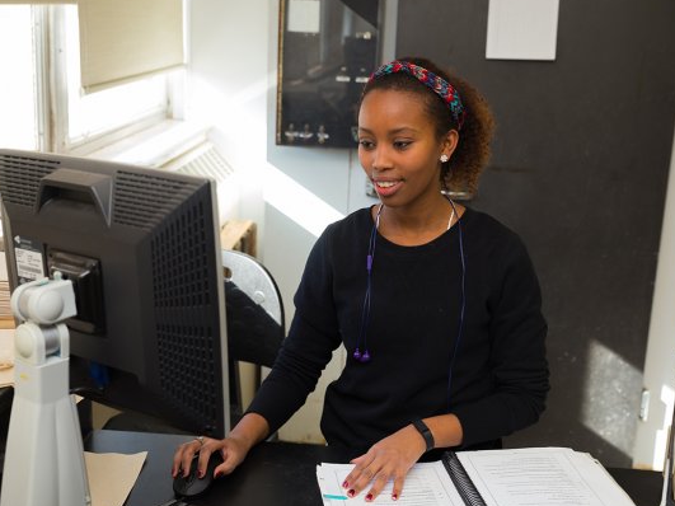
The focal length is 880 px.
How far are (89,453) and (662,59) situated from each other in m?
1.95

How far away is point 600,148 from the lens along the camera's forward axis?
261 centimetres

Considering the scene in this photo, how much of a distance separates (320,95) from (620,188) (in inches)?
37.1

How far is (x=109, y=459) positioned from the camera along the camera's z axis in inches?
54.4

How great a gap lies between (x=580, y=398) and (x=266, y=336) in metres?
1.28

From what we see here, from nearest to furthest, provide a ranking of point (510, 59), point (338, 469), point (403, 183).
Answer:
point (338, 469) → point (403, 183) → point (510, 59)

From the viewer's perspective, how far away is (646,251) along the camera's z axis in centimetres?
266

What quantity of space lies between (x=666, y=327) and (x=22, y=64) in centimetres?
207

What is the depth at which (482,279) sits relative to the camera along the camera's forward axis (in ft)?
5.16

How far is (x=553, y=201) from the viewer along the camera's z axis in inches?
104

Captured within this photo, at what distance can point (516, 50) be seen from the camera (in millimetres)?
2538

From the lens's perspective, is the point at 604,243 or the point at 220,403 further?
the point at 604,243

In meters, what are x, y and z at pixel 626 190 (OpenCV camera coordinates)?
(0.86, -0.19, 2.63)

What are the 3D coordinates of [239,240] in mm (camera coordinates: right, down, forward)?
(-365, -45, 3291)

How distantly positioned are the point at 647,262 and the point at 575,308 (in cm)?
25

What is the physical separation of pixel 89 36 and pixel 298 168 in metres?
0.73

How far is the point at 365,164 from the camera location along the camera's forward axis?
5.20 ft

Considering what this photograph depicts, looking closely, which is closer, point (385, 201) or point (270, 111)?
point (385, 201)

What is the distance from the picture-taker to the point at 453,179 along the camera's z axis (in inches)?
69.9

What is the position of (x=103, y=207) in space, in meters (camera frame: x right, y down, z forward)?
(-0.28, -0.05, 1.05)

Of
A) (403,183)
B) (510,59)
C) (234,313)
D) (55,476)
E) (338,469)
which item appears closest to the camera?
(55,476)

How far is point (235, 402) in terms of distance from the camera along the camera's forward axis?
79.6 inches

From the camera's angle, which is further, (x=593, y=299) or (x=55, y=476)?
(x=593, y=299)
